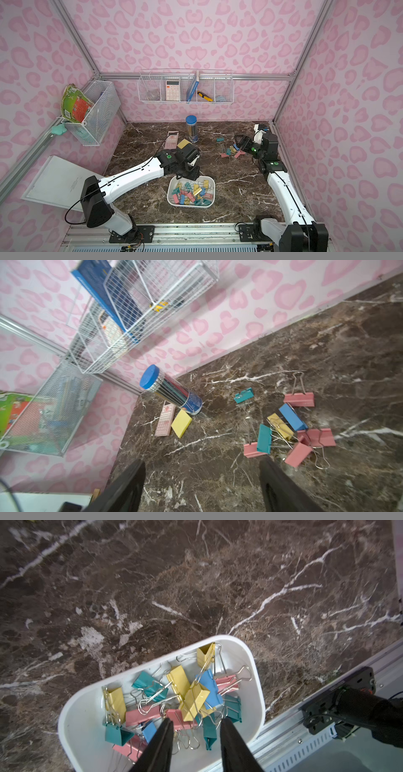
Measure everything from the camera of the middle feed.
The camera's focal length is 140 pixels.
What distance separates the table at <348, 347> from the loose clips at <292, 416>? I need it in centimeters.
The distance of the table at <348, 347> from the loose clips at <292, 416> is about 18.0 cm.

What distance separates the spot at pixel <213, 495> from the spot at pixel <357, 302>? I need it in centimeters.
The distance of the spot at pixel <213, 495> from the spot at pixel <357, 302> is about 52.7 cm.

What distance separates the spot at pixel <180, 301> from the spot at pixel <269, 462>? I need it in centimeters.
The distance of the spot at pixel <180, 301> from the spot at pixel <269, 462> is about 29.0 cm.

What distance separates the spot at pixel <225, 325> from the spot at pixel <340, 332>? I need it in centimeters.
The distance of the spot at pixel <225, 325> from the spot at pixel <340, 332> is about 29.5 cm.

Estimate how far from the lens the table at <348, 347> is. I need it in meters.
The camera is separated from the table at <348, 347> by 0.288 m.

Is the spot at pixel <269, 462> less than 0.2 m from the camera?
yes

